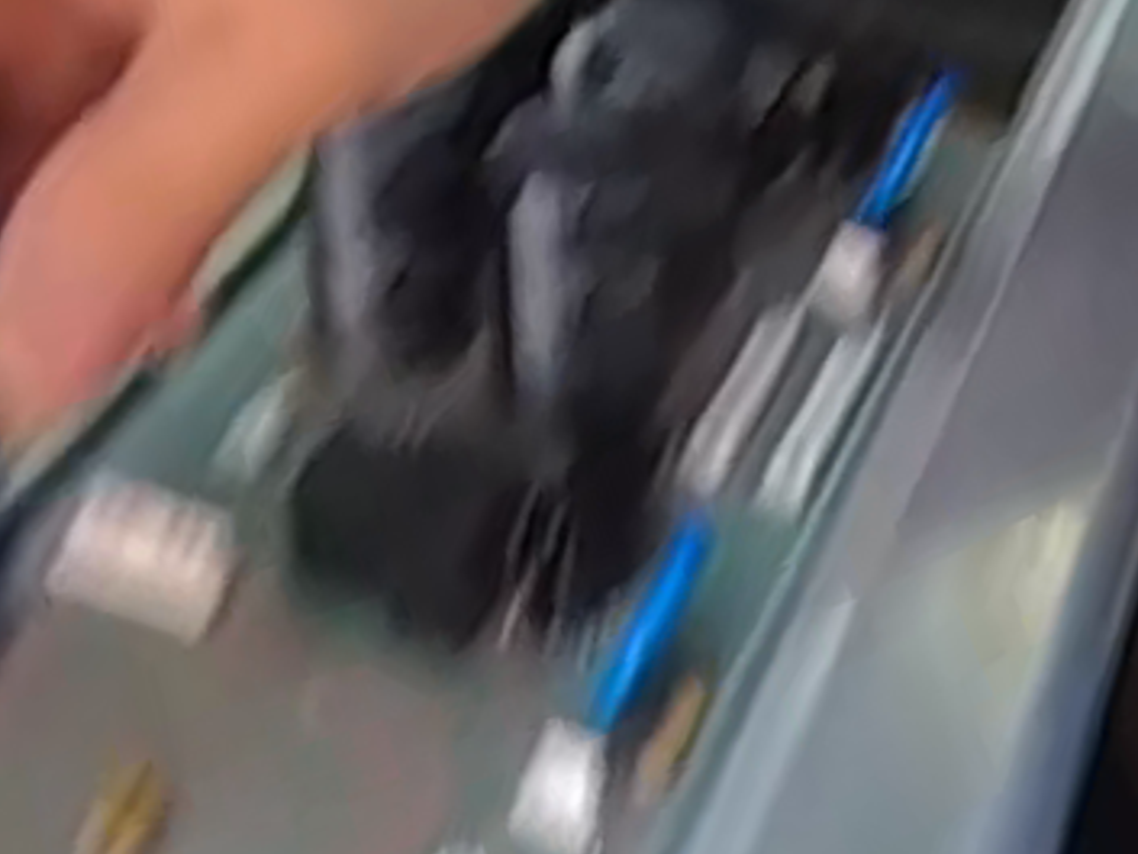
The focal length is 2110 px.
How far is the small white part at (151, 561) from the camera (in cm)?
32.8
